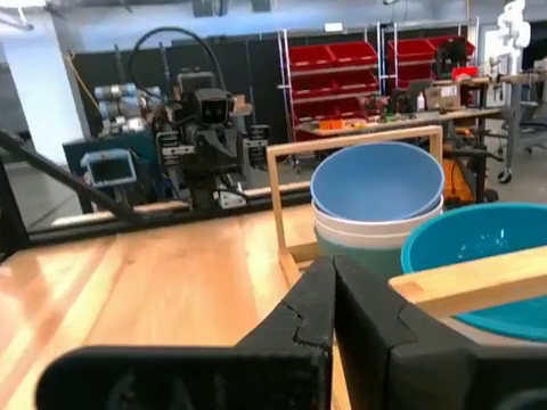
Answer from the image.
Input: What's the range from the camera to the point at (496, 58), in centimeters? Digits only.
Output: 315.8
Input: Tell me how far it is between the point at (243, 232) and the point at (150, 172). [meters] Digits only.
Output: 2.369
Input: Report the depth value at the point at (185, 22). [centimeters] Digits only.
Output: 430.3
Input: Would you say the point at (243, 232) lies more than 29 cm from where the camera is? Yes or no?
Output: yes
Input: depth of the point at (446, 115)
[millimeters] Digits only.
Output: 3274
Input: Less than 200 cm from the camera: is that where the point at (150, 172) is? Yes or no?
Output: no
